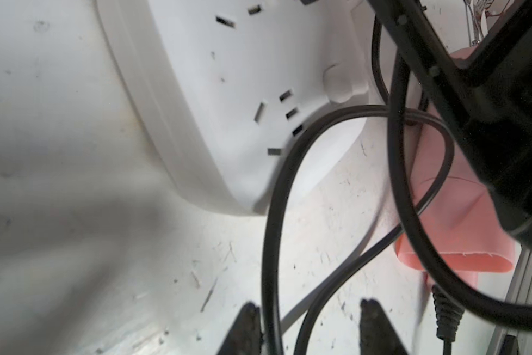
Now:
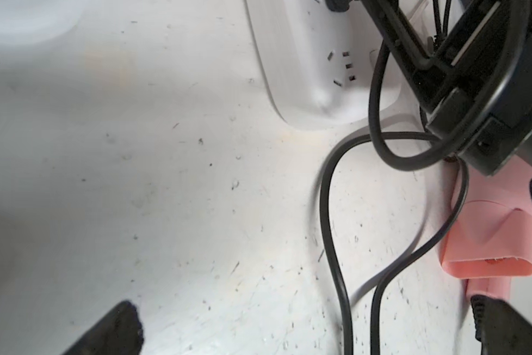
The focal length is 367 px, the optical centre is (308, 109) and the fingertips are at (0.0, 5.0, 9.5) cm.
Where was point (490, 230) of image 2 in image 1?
[459, 212]
